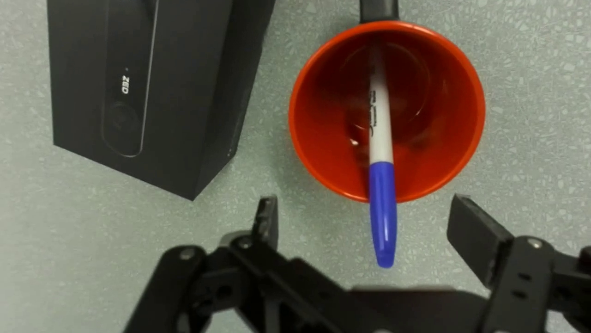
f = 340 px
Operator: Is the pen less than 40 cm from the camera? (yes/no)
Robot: Yes.
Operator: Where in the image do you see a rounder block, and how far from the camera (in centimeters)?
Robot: Not in frame.
